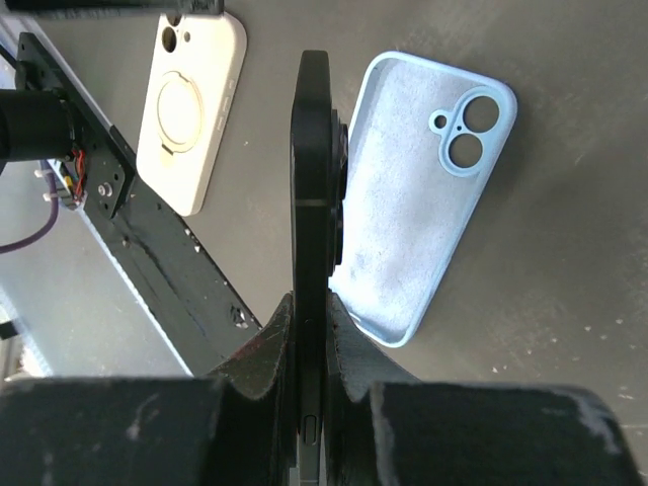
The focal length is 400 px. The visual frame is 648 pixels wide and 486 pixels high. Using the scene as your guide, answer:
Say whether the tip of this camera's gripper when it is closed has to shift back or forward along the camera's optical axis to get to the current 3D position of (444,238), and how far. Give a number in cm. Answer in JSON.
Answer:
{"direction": "forward", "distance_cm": 5.9}

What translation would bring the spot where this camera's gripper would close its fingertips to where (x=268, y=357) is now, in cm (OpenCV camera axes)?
(-0.8, 0.4, -6.3)

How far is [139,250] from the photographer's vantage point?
37.6 centimetres

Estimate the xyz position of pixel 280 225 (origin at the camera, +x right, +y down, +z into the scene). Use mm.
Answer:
(-30, -15, 274)

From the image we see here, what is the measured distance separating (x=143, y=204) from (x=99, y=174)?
0.059 metres

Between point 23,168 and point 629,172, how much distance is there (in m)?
0.602

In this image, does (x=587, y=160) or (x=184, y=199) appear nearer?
(x=587, y=160)

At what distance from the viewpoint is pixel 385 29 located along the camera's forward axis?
19.9 centimetres

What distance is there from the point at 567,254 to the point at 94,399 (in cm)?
19.6

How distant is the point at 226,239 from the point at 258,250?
0.113 feet

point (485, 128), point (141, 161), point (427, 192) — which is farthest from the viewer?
point (141, 161)

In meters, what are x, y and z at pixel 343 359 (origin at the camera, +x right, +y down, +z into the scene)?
(0.004, 0.024, 0.085)

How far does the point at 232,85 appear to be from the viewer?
0.260m

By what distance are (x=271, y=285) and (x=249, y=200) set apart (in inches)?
2.51

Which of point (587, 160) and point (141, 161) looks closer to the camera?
point (587, 160)

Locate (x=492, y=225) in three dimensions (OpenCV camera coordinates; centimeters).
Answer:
(8.3, -1.0, 19.5)

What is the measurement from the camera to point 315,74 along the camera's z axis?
94mm

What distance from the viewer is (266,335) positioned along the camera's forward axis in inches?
3.94

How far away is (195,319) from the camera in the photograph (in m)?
0.355

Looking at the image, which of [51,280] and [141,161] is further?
[51,280]

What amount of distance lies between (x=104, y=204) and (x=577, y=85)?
38.9cm

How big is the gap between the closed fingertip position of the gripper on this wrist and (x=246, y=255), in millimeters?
163

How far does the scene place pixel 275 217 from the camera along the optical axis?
0.275m

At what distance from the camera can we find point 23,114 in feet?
1.108

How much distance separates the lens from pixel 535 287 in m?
0.191

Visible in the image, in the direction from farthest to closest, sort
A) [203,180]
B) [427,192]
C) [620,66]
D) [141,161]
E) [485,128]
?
1. [141,161]
2. [203,180]
3. [427,192]
4. [485,128]
5. [620,66]

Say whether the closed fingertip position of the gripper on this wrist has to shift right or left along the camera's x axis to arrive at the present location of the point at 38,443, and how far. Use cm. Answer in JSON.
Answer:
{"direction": "left", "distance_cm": 1.8}
